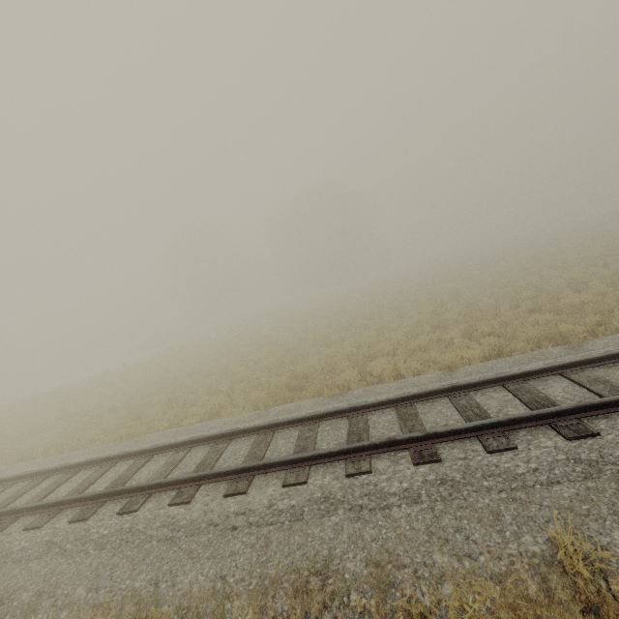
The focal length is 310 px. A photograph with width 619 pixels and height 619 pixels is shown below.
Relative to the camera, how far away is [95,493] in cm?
623

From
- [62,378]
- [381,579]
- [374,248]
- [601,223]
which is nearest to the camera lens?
[381,579]

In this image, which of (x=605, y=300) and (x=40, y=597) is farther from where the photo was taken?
(x=605, y=300)

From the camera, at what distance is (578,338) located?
8.19 metres

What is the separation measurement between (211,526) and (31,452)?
448 inches

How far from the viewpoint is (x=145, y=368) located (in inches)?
920

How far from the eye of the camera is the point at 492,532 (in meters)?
3.57

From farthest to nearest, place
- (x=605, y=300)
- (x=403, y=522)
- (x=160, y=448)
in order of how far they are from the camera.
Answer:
1. (x=605, y=300)
2. (x=160, y=448)
3. (x=403, y=522)

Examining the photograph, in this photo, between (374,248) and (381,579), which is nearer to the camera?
(381,579)

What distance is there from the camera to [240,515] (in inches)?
192

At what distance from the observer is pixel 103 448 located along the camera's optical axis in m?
9.69

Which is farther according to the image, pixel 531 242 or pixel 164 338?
pixel 164 338

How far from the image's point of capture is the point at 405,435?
5.21m

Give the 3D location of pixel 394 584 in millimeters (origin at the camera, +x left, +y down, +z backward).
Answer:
(-923, 3002, -3377)

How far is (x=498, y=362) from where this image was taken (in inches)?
310

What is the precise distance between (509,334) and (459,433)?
6.58m

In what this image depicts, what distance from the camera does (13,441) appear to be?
14227 millimetres

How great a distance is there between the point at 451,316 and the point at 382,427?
31.6ft

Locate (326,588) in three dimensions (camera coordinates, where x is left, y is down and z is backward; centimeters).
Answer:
(-19, 318, -353)

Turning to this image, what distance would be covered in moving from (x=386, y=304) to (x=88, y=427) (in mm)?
18841
